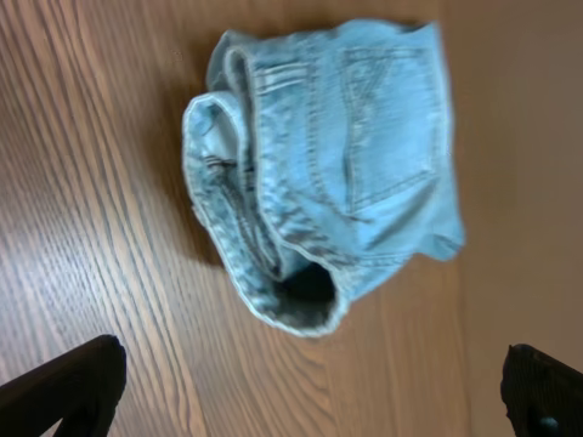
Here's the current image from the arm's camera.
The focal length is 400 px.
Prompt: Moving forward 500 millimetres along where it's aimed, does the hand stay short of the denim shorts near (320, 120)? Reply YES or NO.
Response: NO

